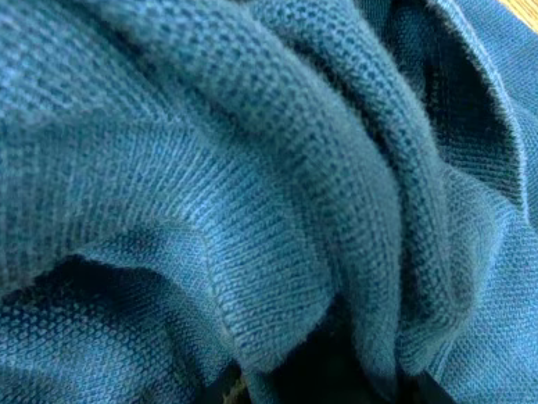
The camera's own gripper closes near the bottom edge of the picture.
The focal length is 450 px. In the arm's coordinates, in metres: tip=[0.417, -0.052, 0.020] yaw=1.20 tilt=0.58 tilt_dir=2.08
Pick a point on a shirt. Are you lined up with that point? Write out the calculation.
Shirt: at (329, 296)
Going straight down, the gripper lands at: (325, 386)
Error right in the image ≈ -0.004 m
Error up in the image ≈ 0.021 m
Image right, in the arm's axes = (cos(yaw), sin(yaw)) = (cos(1.20), sin(1.20)) = (0.362, 0.932)
Image up, in the arm's axes = (-sin(yaw), cos(yaw)) = (-0.932, 0.362)
Move = error right × image right + error up × image up = -0.004 × (0.362, 0.932) + 0.021 × (-0.932, 0.362) = (-0.021, 0.004) m
New position = tip + move = (0.417, -0.052) + (-0.021, 0.004) = (0.396, -0.048) m
Distance to move = √((-0.021)² + 0.004²) = 0.021 m
Lined up (within 0.02 m)? 0.021 ≥ 0.02, so no
